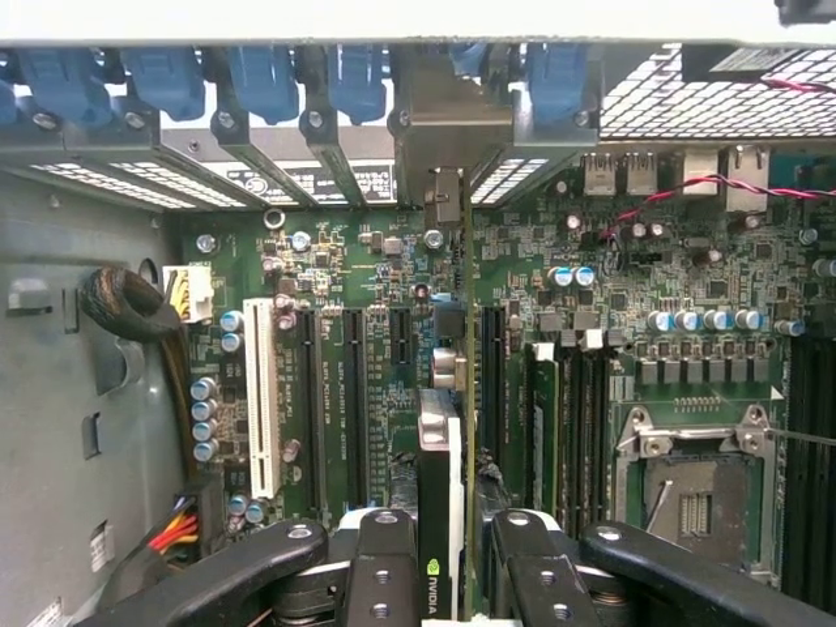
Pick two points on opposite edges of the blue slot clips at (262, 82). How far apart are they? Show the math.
True span ≈ 1.2 cm
Endpoints: (234, 89), (293, 76)
Apparent span = √((293 - 234)² + (89 - 76)²) = 60 px
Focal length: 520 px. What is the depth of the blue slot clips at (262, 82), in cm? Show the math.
Depth = focal length × true span / apparent span = 520 × 1.2 / 60 = 10.4 cm
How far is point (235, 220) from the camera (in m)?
0.224
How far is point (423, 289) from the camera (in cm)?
22.8
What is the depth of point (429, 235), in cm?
22.5
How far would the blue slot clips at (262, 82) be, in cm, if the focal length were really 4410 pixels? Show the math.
Depth = focal length × true span / apparent span = 4410 × 1.2 / 60 = 88.2 cm
